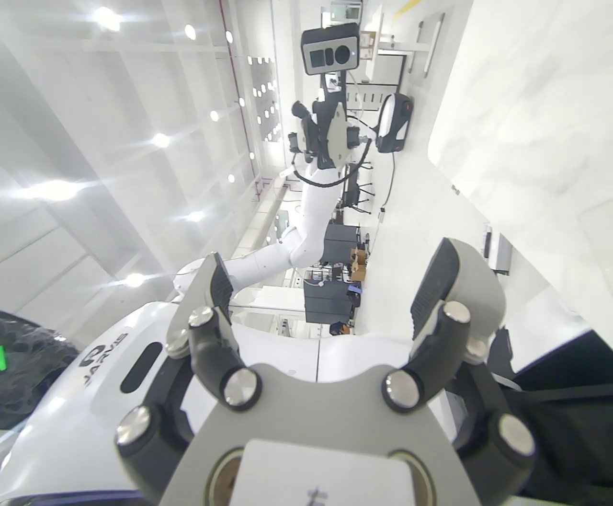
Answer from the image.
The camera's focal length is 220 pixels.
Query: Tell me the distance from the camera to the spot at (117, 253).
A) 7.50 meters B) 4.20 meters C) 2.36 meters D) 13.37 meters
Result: B
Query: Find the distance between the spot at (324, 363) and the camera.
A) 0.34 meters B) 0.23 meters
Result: A
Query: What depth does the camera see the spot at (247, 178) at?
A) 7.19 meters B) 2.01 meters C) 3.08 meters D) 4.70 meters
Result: A
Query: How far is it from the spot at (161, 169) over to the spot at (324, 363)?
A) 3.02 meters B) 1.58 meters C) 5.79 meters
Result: C
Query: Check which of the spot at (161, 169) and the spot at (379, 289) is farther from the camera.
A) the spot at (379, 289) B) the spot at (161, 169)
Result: B
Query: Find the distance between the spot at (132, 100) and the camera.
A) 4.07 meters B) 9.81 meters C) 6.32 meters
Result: A
